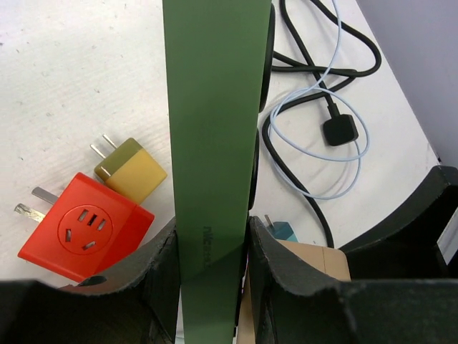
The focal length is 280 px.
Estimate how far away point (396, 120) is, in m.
0.440
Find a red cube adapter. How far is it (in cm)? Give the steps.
Pixel: (93, 227)
Edges: (52, 270), (101, 184)
Span in pixels = sqrt((101 - 52)^2 + (270 - 184)^2) = 99 px
Physical span: about 5.8 cm
Distance = focal length * physical span / span in pixels = 280 * 5.8 / 99 = 16.4 cm
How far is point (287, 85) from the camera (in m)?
0.345
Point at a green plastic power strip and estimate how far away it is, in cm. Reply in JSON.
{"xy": [215, 37], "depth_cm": 7.8}
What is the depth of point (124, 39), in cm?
26.2
